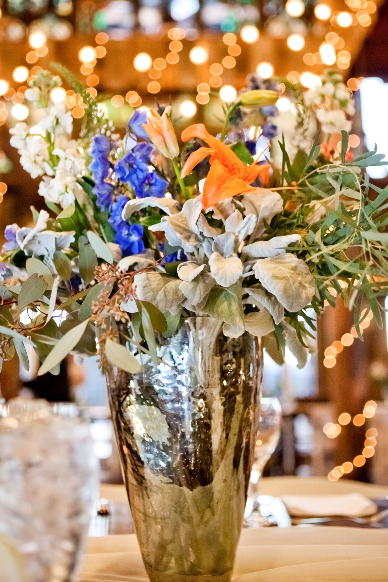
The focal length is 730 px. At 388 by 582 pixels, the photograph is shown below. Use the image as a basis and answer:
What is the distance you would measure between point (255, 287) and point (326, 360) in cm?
594

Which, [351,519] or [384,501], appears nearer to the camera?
[351,519]

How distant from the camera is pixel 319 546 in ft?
2.69

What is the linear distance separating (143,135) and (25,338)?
0.80 feet

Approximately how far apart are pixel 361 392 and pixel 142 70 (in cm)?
342

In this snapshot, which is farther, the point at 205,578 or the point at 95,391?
the point at 95,391

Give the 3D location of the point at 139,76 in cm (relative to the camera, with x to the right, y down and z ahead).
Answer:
(-49, -190, 640)

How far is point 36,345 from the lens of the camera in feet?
2.30

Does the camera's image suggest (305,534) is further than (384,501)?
No

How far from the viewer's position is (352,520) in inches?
44.2

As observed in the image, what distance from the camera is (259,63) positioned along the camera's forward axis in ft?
20.2

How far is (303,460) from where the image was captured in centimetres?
647

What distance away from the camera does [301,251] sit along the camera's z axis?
68 centimetres

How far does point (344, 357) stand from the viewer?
241 inches

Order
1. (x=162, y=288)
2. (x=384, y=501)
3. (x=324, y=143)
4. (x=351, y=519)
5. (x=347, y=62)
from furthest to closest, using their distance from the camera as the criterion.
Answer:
(x=347, y=62), (x=384, y=501), (x=351, y=519), (x=324, y=143), (x=162, y=288)

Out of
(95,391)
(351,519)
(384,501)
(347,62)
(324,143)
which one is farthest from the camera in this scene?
(95,391)

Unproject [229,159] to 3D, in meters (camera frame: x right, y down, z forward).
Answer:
(0.03, -0.12, 0.64)

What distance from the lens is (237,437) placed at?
69cm

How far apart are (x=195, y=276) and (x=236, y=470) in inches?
7.9

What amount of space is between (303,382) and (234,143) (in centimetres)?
636

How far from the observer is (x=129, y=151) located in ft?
2.35

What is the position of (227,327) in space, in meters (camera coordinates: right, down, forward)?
(0.03, 0.03, 0.63)

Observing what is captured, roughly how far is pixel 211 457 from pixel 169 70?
602 centimetres
